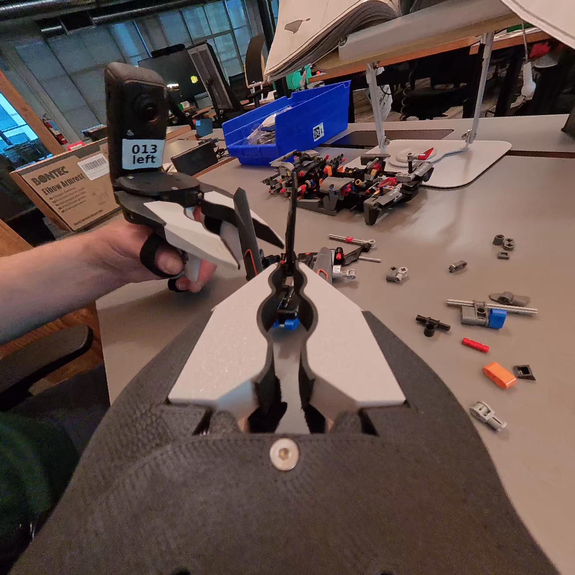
- So how far away from us is the spot at pixel (555,500) in this picture?
A. 5.5 cm
B. 23.8 cm
C. 11.4 cm
- C. 11.4 cm
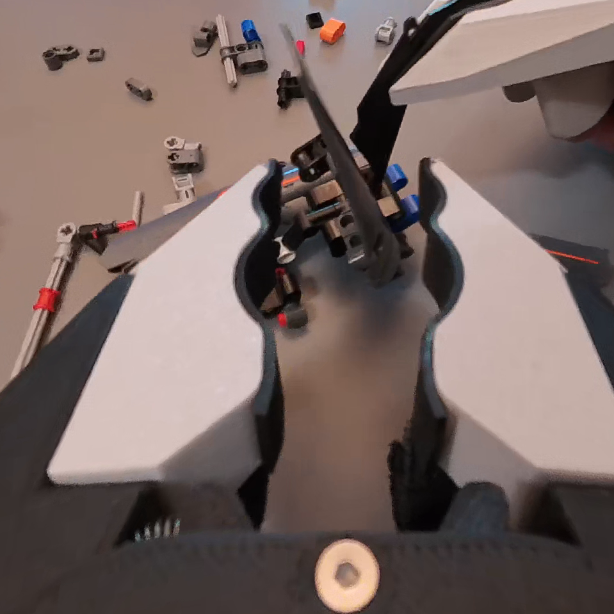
- So how far away from us is the spot at pixel (52,380) in this picture?
A. 8.0 cm
B. 14.2 cm
C. 25.4 cm
- A. 8.0 cm
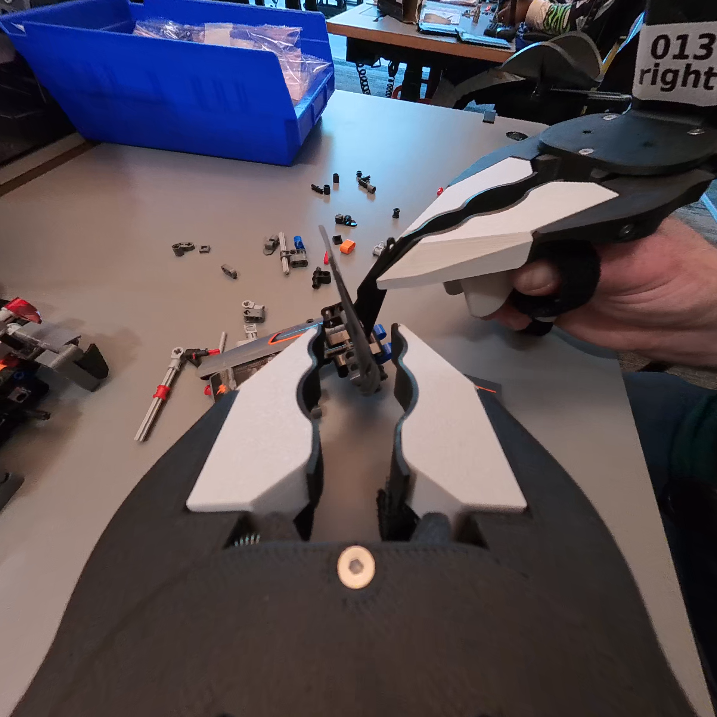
- So how far away from us is the spot at pixel (50,350) in this picture?
A. 17.0 cm
B. 55.1 cm
C. 30.6 cm
- A. 17.0 cm
